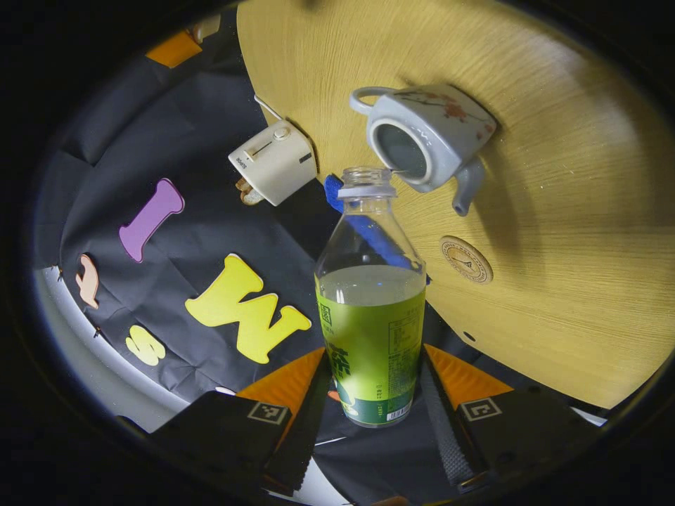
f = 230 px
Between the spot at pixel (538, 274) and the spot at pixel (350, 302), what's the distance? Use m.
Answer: About 0.240 m
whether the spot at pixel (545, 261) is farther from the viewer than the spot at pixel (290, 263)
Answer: No
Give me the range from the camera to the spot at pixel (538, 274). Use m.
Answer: About 0.182 m
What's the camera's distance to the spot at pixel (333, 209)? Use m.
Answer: About 0.598 m
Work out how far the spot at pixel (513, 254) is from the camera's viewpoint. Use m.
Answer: About 0.201 m
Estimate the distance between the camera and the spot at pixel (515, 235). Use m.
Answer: About 0.181 m
